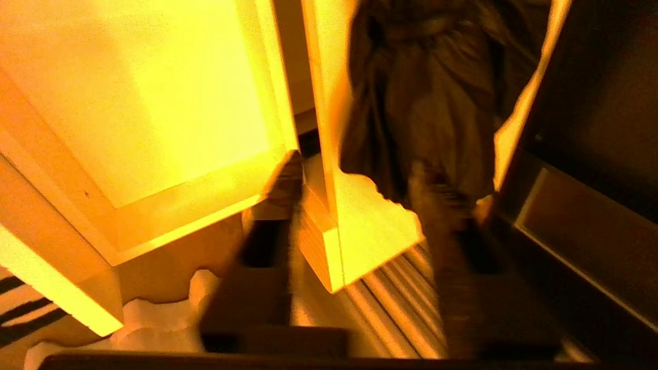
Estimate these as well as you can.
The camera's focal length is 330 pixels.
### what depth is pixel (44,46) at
231 millimeters

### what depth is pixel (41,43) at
230 millimeters

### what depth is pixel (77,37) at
238 millimeters

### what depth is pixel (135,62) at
266 millimeters

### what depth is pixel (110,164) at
298 millimeters

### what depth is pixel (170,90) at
292 millimeters

